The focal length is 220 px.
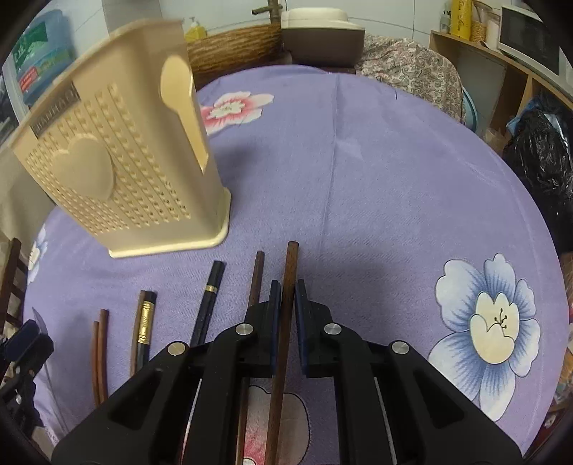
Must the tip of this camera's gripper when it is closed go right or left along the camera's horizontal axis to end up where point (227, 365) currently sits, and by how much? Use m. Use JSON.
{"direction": "left", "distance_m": 0.019}

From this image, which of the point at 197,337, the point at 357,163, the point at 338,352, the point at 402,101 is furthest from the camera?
the point at 402,101

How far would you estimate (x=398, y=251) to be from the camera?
5.71 inches

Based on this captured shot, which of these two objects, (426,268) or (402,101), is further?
(402,101)

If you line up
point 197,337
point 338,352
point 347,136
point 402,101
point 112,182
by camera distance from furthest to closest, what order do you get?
point 402,101, point 347,136, point 197,337, point 112,182, point 338,352

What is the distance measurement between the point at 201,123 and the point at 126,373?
0.19m

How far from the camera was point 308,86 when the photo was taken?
33.3cm

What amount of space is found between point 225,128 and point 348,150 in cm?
16.7

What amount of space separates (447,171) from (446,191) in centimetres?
3.5

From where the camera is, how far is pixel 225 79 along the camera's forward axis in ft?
1.18

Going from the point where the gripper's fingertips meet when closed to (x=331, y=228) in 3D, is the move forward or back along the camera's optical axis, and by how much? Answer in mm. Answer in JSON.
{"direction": "forward", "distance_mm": 33}

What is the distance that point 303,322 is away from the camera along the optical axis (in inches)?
3.10

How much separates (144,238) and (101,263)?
7.9 centimetres

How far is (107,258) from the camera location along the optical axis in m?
0.17

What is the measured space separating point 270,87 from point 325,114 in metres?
0.16

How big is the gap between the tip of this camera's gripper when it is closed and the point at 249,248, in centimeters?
4.7

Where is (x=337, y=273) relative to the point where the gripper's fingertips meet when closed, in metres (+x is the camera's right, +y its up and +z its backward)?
(0.032, 0.008, -0.012)

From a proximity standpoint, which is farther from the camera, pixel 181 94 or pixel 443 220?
pixel 443 220

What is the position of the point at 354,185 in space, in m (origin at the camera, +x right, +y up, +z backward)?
(0.060, 0.040, -0.184)

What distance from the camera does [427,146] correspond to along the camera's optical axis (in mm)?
214

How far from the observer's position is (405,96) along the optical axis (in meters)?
0.30

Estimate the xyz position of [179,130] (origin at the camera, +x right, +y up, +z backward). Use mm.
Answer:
(-54, 51, -94)

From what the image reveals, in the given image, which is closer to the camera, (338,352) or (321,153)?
(338,352)

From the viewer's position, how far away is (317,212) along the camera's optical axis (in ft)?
0.56

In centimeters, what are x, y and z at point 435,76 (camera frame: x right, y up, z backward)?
(45.0, 46.7, -42.4)

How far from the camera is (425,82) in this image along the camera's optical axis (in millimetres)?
446

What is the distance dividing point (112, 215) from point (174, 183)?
0.07 metres
